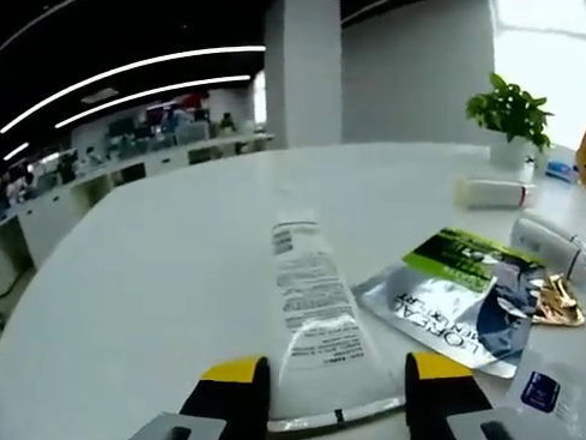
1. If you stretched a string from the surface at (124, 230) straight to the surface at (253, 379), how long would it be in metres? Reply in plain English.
The direct distance between the surface at (124, 230) and the surface at (253, 379) works out to 0.358 m.
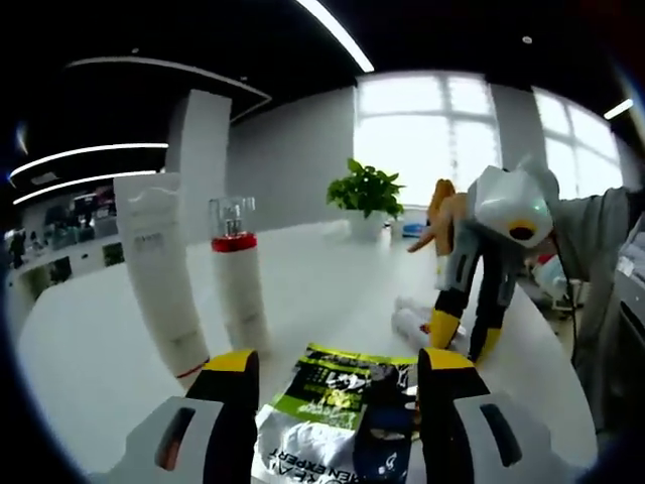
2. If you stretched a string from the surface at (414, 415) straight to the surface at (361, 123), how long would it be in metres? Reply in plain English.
The direct distance between the surface at (414, 415) and the surface at (361, 123) works out to 2.893 m.
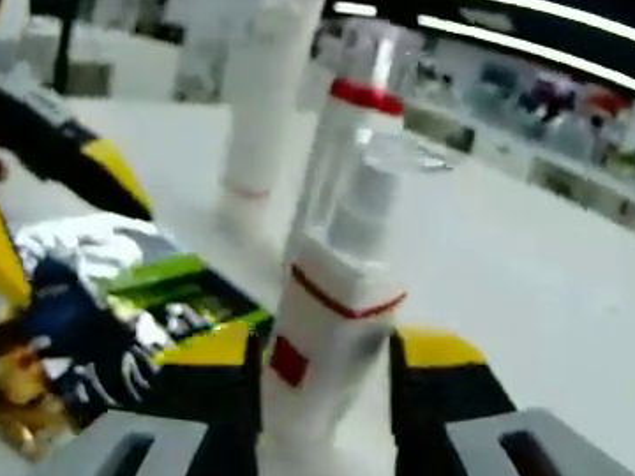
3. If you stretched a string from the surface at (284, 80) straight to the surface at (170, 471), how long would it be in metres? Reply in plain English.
The direct distance between the surface at (284, 80) and the surface at (170, 471) works out to 0.232 m.
